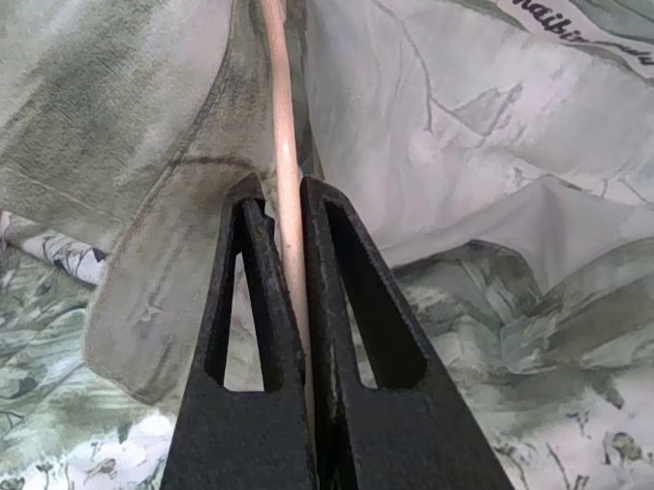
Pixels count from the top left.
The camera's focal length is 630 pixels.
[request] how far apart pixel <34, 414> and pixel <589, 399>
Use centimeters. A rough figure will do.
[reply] 25 cm.
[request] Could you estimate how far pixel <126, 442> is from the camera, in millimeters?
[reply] 284 mm.
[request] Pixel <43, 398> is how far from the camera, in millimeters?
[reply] 313 mm.
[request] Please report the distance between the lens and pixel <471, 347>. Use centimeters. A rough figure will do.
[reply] 27 cm.
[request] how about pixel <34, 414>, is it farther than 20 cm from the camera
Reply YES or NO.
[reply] YES.
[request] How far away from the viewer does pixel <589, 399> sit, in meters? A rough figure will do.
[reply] 0.24 m.
